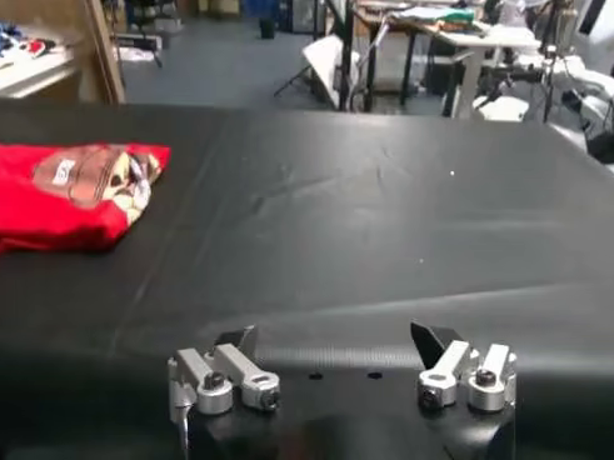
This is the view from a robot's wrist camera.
Input: So how far away from us is pixel (136, 33) in this picture in centimetres?
Output: Approx. 491.6cm
Input: Guess how far pixel (525, 44) is from the lens. Answer in centimetres.
Output: Approx. 145.1cm
Input: Which one is more distant from the lens: pixel (579, 185) or pixel (221, 218)?
Output: Pixel (579, 185)
Input: Pixel (118, 254) is it farther from camera than pixel (154, 304)? Write 1 for yes and 0 for no.
Output: 1
Input: What's the range from the camera to pixel (170, 204) in centimetres?
Output: Approx. 49.5cm
